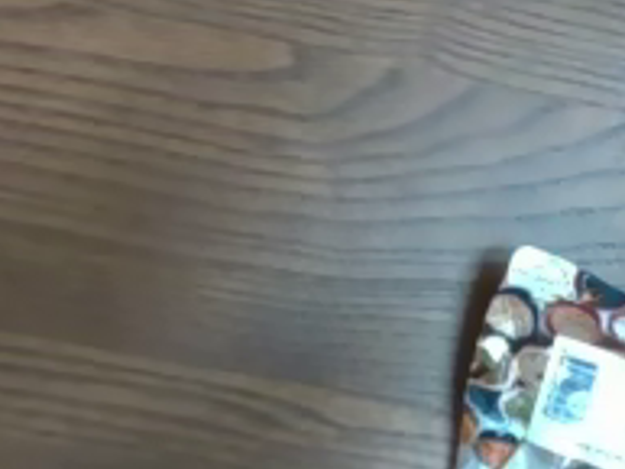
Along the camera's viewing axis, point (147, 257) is 39.5 cm out.
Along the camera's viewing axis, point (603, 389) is 35.6 cm out.
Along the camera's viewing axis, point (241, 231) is 39.5 cm out.
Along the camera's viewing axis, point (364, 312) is 39.2 cm out.
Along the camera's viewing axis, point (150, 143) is 39.7 cm out.
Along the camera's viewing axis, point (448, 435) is 38.9 cm out.
